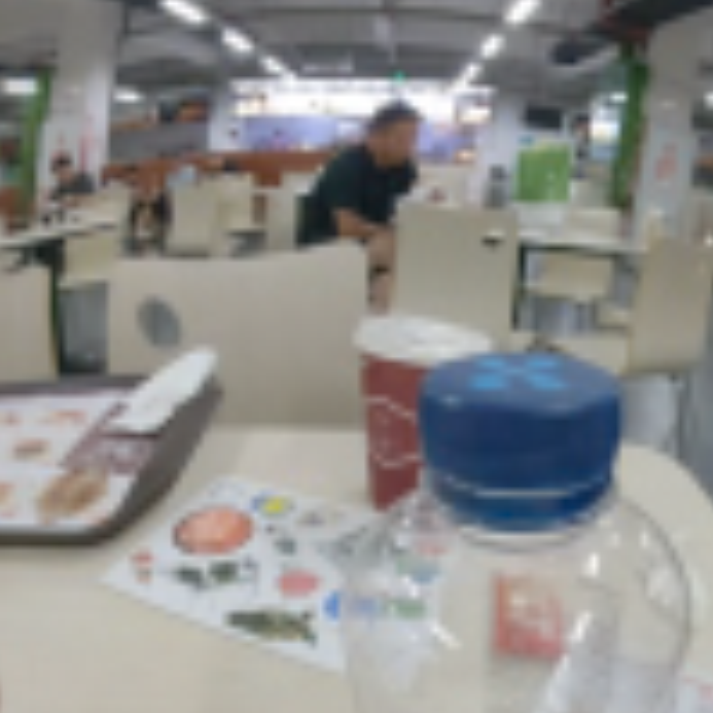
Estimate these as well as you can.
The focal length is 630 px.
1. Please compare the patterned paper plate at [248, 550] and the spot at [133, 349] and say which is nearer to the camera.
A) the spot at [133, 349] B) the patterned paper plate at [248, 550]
B)
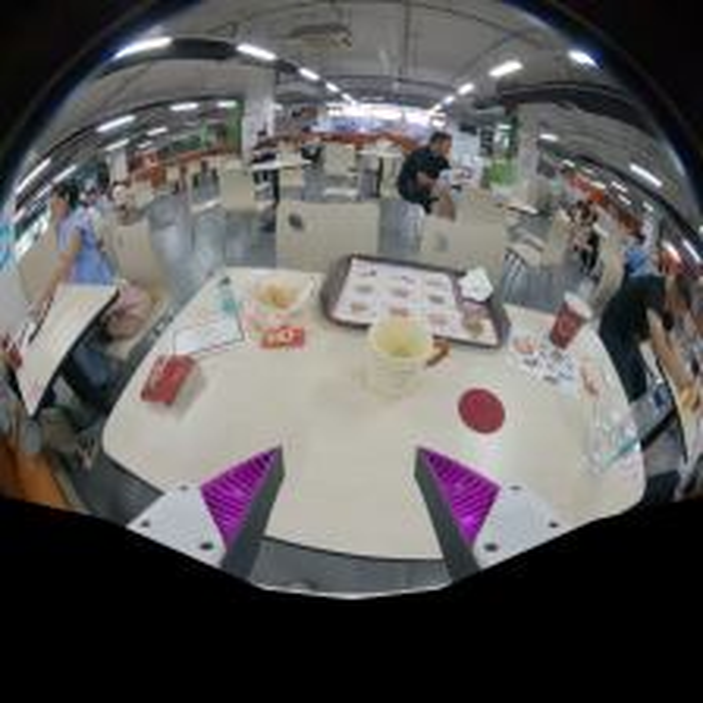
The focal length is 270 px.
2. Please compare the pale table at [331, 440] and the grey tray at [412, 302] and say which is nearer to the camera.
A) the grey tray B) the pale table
B)
